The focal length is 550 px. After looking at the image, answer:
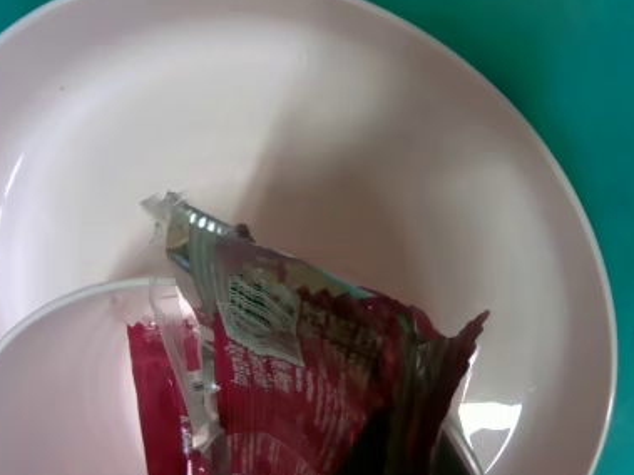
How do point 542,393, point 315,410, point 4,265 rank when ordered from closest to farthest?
point 315,410 → point 542,393 → point 4,265

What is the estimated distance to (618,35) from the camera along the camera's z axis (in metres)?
0.114

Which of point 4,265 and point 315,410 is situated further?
point 4,265

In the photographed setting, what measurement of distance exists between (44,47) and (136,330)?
0.071 metres

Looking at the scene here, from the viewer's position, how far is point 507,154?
11.4 cm

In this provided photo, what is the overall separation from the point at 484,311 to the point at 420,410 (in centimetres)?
6.8

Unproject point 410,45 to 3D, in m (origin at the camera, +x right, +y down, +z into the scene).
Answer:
(0.019, -0.040, 0.111)

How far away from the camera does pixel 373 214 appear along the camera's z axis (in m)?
0.141

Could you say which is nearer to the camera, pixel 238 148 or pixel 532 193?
pixel 532 193

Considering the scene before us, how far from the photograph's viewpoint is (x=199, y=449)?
142 millimetres

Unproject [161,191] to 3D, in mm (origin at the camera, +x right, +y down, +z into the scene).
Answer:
(-41, -12, 155)

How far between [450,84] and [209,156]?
6.6cm

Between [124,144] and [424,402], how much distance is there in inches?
4.40

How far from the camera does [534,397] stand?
136mm

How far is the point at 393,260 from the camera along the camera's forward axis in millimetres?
143

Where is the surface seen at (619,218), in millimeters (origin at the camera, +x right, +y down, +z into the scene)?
(75, -5, 125)

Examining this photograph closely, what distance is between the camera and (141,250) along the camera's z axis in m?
0.162

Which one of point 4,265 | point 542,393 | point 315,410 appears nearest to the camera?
point 315,410

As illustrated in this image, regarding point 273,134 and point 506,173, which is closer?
point 506,173

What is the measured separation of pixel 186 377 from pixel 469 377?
2.88 inches

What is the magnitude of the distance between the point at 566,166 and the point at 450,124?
31mm

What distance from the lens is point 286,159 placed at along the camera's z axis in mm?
143

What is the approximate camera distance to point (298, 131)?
5.46 inches
